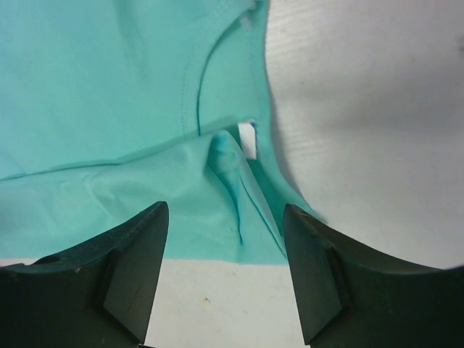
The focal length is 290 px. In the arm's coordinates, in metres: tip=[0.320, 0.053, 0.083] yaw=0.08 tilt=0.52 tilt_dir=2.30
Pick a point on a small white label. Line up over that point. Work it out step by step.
Small white label: pixel (248, 138)
Going straight down, the gripper lands at: (261, 151)
Gap right in the image ≈ -0.011 m
Gap up in the image ≈ 0.010 m
Image right, in the arm's axes = (cos(yaw), sin(yaw)) = (cos(0.08), sin(0.08)) = (0.997, 0.080)
Image up, in the arm's axes = (-sin(yaw), cos(yaw)) = (-0.080, 0.997)
Move = gap right × image right + gap up × image up = -0.011 × (0.997, 0.080) + 0.010 × (-0.080, 0.997) = (-0.012, 0.009) m
Target = tip + move = (0.320, 0.053) + (-0.012, 0.009) = (0.308, 0.062) m
Length of the move = √((-0.012)² + 0.009²) = 0.015 m
Already lined up (within 0.02 m)? 0.015 < 0.02, so yes
